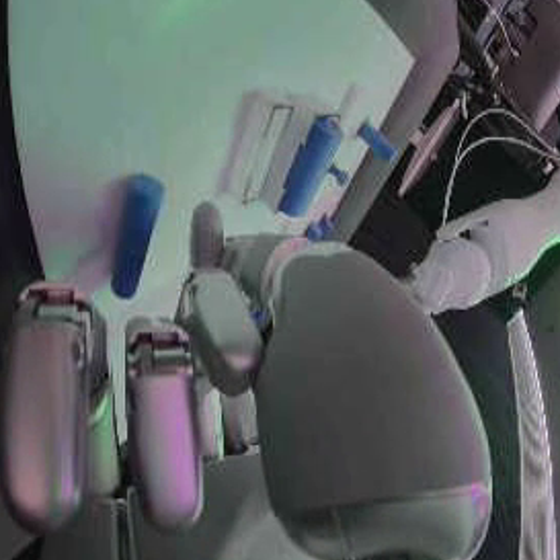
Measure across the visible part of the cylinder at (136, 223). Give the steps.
Physical span ≈ 5.3 cm
Opposite edges: (121, 298), (146, 176)
Span in the image = √((146 − 121)² + (298 − 176)²) = 125 px
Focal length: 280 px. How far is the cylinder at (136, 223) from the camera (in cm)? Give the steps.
Depth = focal length × physical span / span in the image = 280 × 5.3 / 125 = 11.9 cm
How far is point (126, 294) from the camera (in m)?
0.133
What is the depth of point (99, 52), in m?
0.065
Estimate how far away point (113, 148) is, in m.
0.092
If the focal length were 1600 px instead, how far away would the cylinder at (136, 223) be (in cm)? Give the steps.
Depth = focal length × physical span / span in the image = 1600 × 5.3 / 125 = 67.8 cm
